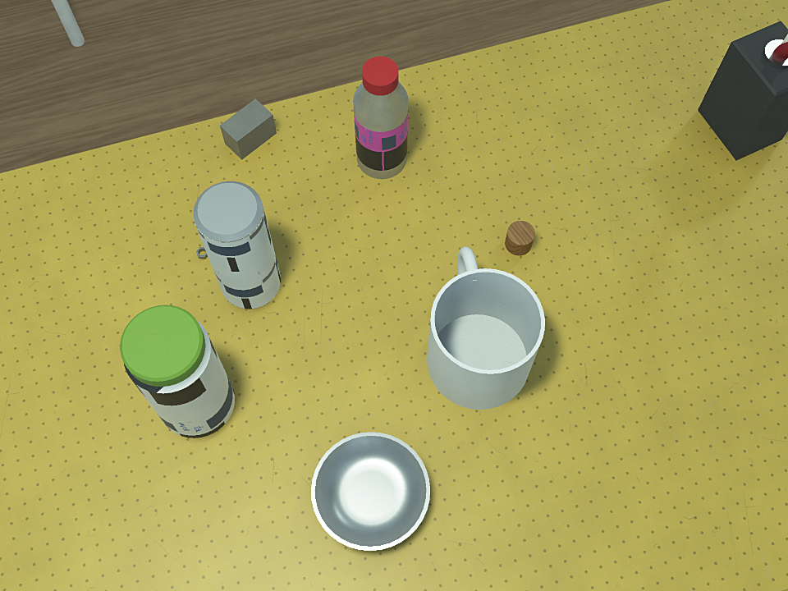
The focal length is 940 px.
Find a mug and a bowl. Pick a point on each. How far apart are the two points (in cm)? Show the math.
Mug: pixel (483, 336), depth ≈ 81.1 cm
Bowl: pixel (370, 491), depth ≈ 75.5 cm
Offset across the image ≈ 15.5 cm
Depth offset = 81.1 - 75.5 = 5.6 cm
Straight-line distance = √(offset across the image² + depth offset²) = √(15.5² + 5.6²) = 16.5 cm
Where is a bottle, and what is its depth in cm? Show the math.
Position in the image: (381, 120)
Edge pixels: (354, 117), (407, 117)
Size in the image = 407 - 354 = 53 px
Actual size ≈ 4.6 cm
Depth = focal length · actual size / size in the image = 940 · 4.6 / 53 = 81.6 cm
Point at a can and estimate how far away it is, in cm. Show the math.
Position in the image: (238, 243)
Edge pixels: (208, 256), (269, 233)
Size in the image = √((269 - 208)² + (256 - 233)²) = 65 px
Actual size ≈ 5.0 cm
Depth = focal length · actual size / size in the image = 940 · 5.0 / 65 = 72.3 cm
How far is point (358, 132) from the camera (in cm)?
83.0
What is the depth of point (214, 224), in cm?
70.8
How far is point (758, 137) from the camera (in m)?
0.86
